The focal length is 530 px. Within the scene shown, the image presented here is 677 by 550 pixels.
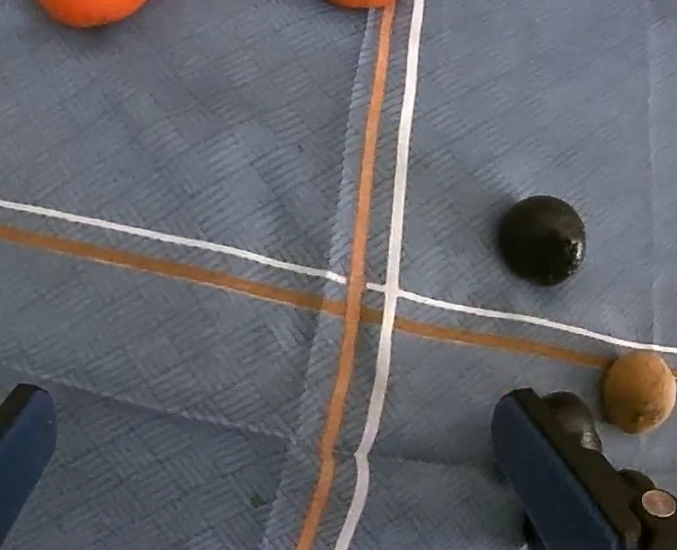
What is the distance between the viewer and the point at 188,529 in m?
0.115

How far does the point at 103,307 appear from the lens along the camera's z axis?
118 millimetres

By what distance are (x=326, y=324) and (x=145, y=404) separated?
49 millimetres

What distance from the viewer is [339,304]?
133mm

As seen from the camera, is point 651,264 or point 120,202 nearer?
point 120,202

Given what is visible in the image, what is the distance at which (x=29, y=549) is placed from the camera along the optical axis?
10.4 cm

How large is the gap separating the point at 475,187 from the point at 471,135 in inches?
0.64

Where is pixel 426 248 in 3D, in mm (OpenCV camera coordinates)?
(24, -7, 141)

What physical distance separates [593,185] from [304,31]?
10.5 cm

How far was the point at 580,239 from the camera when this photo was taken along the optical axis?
132 millimetres

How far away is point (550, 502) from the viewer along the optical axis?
0.086 meters

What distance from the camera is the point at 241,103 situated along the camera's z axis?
134 mm

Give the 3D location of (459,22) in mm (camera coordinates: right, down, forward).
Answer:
(42, -81, 155)

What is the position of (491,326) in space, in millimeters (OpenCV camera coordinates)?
(43, 15, 142)

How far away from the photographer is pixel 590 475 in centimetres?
7.9

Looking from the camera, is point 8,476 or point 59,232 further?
point 59,232

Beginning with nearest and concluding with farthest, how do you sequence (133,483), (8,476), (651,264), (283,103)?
(8,476) → (133,483) → (283,103) → (651,264)

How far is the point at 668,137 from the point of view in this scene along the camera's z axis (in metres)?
0.171

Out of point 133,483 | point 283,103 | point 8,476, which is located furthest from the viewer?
point 283,103

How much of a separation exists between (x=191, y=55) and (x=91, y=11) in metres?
0.031

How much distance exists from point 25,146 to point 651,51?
0.753 feet

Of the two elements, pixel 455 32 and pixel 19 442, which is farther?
pixel 455 32

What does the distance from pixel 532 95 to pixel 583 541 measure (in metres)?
0.135
